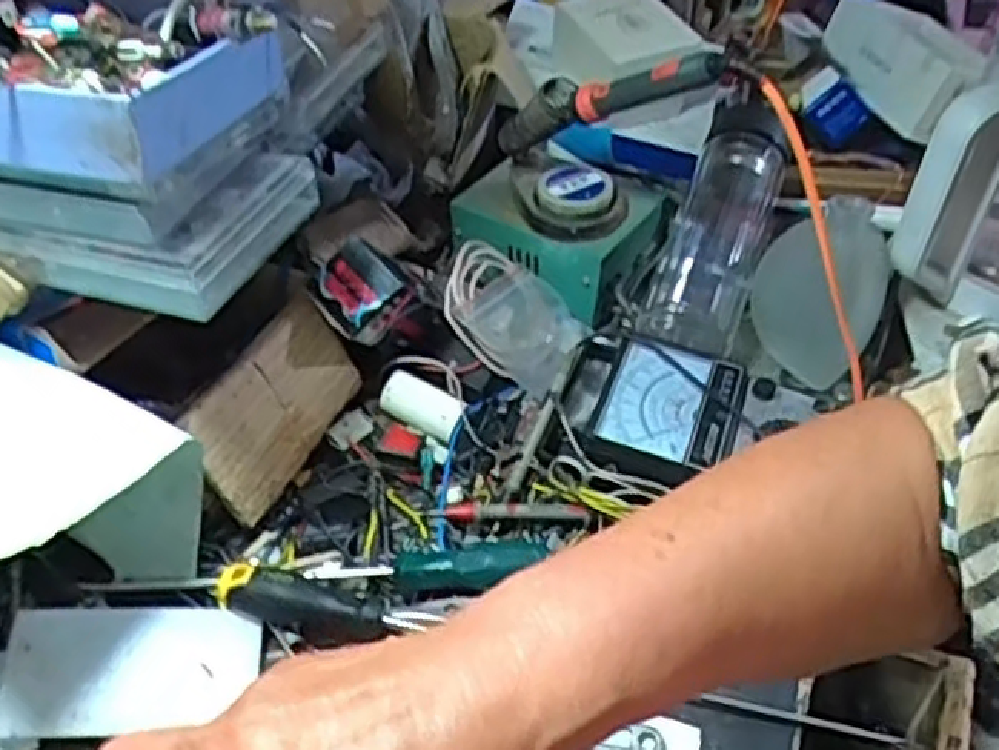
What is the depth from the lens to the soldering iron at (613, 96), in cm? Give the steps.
Edge pixels: (498, 135), (725, 53)
Actual span across the line of sight ≈ 15.9 cm
Apparent span = √((725 − 498)² + (135 − 53)²) = 241 px
Focal length ≈ 980 px
Depth = focal length × actual span ÷ apparent span = 980 × 15.9 ÷ 241 = 64.7 cm
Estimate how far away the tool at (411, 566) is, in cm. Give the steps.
Edge pixels: (305, 578), (546, 547)
Actual span across the line of sight ≈ 14.7 cm
Apparent span = √((546 − 305)² + (578 − 547)²) = 243 px
Depth = focal length × actual span ÷ apparent span = 980 × 14.7 ÷ 243 = 59.3 cm
